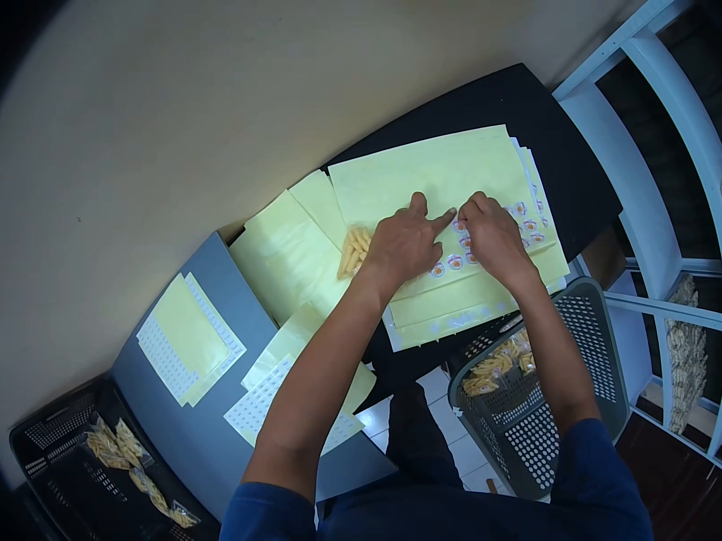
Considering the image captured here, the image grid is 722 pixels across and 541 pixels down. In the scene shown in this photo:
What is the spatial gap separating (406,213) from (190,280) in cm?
36.0

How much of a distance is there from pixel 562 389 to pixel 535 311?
0.390ft

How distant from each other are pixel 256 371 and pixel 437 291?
1.020 feet

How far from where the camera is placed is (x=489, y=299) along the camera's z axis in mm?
405

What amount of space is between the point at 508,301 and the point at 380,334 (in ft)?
0.711

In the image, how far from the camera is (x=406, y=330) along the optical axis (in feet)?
1.387

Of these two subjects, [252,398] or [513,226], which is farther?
[252,398]

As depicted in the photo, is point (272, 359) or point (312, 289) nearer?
point (272, 359)

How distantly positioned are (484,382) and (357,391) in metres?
0.496

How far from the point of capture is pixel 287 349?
387 millimetres

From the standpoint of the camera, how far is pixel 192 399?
0.405 metres

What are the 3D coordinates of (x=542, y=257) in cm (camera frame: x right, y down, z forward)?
(30.3, -2.7, 39.5)

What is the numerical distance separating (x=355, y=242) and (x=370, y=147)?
16.1 centimetres

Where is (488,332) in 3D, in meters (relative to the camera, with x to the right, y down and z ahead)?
(0.275, 0.133, 0.544)

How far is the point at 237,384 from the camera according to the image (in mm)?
396

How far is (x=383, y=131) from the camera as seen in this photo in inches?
16.68

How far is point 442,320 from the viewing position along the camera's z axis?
0.416m

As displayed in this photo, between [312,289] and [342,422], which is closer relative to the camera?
[342,422]

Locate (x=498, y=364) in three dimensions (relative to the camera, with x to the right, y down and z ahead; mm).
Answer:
(397, 269, 700)

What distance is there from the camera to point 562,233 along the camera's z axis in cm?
39.5

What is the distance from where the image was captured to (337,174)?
42.7 centimetres
